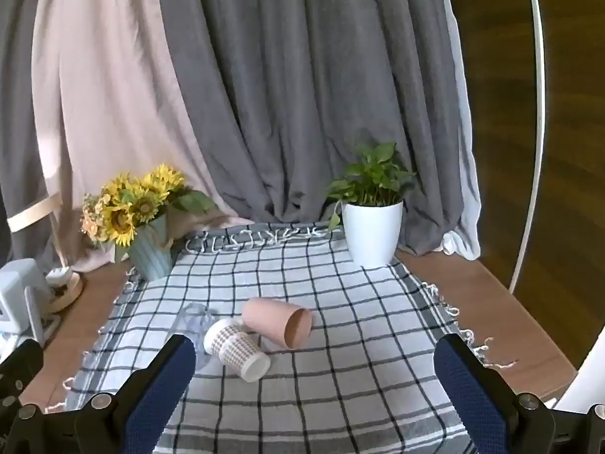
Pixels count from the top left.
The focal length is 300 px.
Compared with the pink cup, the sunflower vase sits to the left in the photo.
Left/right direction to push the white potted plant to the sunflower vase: left.
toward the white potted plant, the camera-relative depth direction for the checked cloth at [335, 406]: farther
